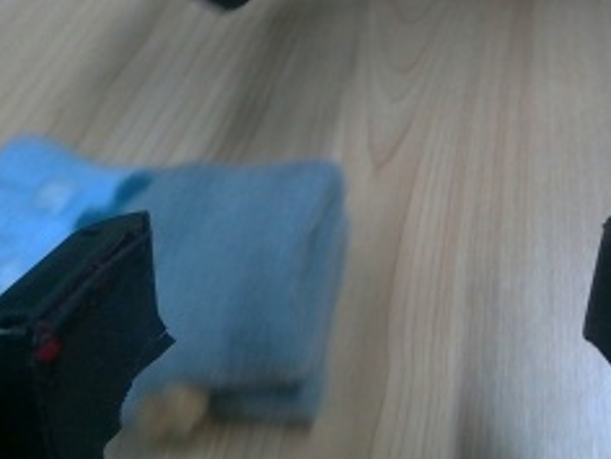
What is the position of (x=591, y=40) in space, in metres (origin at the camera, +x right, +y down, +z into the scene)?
(0.104, -0.069, 0.201)

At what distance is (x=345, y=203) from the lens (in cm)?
17.5

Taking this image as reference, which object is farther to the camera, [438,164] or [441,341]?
[438,164]

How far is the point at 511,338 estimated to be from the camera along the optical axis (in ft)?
0.466

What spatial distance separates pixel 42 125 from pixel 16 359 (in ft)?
0.589

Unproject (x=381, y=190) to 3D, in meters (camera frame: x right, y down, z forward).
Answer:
(0.024, -0.012, 0.176)

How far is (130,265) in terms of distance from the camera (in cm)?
8.8

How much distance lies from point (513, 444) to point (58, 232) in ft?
0.438

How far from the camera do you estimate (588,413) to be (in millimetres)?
129

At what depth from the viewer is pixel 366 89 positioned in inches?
8.01

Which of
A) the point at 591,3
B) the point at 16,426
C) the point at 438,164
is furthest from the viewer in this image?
the point at 591,3

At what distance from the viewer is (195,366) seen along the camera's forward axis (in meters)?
0.125

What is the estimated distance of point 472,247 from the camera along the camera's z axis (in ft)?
0.522

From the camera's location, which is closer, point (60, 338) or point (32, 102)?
point (60, 338)

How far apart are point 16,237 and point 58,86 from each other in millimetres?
92

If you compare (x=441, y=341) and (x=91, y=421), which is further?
(x=441, y=341)

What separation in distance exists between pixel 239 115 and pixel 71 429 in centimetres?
15.1

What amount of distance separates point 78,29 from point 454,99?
172 millimetres

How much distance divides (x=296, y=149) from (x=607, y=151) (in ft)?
0.324

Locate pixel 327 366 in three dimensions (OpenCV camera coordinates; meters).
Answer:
(0.006, 0.036, 0.146)

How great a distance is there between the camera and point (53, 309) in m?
0.069

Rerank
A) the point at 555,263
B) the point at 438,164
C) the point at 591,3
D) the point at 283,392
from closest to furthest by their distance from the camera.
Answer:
1. the point at 283,392
2. the point at 555,263
3. the point at 438,164
4. the point at 591,3

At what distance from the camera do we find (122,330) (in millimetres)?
85
